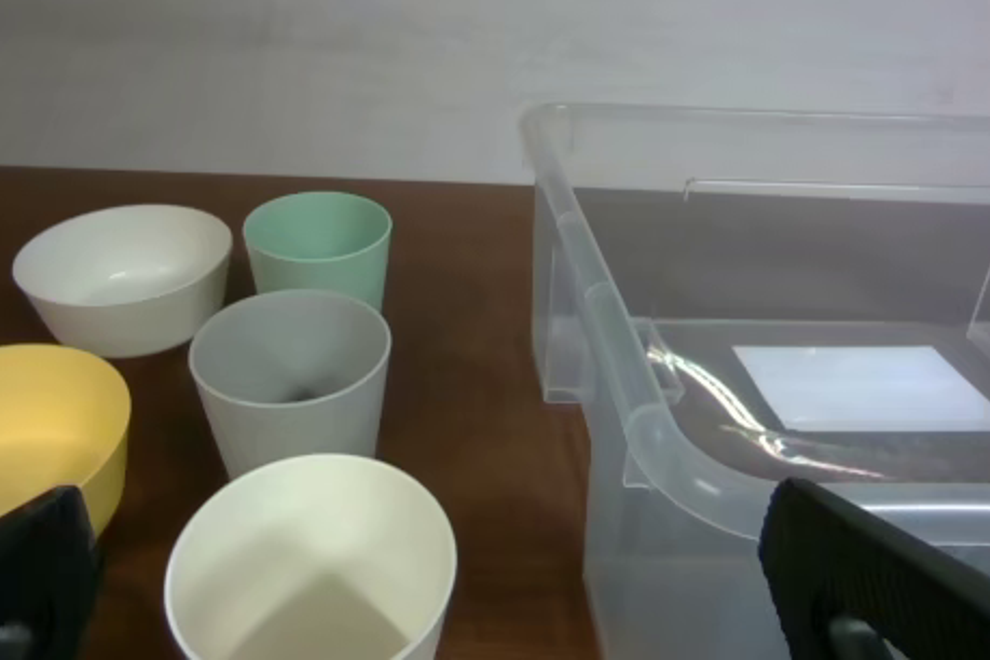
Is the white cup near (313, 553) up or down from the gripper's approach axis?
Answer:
down
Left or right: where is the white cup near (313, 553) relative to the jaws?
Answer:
left
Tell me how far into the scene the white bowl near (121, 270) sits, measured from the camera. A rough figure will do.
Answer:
~451mm
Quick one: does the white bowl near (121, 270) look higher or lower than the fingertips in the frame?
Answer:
higher
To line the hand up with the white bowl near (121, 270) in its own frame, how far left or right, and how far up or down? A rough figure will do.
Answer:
205mm left and 125mm down
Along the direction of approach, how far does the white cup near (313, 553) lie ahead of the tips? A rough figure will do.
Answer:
~96mm
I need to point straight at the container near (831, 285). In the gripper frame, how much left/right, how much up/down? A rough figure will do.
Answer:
240mm right and 122mm down
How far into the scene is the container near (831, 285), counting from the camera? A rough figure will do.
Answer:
~426mm
